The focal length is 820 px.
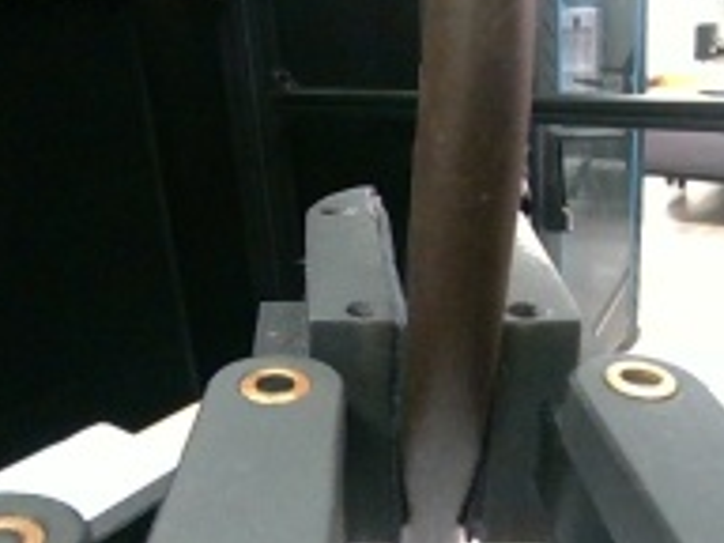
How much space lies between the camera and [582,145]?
5.382 feet

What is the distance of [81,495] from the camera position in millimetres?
519

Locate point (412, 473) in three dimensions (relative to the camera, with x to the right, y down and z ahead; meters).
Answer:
(0.005, 0.021, 0.083)

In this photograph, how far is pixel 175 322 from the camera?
1471 millimetres

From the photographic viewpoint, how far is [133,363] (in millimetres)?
1420

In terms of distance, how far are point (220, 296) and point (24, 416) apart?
0.41 meters

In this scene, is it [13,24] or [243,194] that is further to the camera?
[243,194]

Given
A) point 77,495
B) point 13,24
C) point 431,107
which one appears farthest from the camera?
point 13,24

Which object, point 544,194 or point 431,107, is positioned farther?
point 544,194

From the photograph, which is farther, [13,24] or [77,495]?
[13,24]

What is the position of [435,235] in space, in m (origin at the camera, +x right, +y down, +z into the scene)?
(0.006, -0.003, 0.072)

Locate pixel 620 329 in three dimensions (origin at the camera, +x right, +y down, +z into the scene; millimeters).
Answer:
(666, 151, 2128)

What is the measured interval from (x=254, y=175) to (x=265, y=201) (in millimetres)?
51

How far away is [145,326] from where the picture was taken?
142.5cm

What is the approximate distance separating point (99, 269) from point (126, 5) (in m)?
0.43

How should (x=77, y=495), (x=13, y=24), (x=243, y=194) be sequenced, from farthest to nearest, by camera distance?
1. (x=243, y=194)
2. (x=13, y=24)
3. (x=77, y=495)

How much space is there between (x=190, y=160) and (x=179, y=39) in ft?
0.67

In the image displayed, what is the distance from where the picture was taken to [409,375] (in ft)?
0.26

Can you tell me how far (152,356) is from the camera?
1.45 m

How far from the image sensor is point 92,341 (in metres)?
1.36

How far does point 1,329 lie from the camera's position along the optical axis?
124.3 cm

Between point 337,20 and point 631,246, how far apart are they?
3.587ft
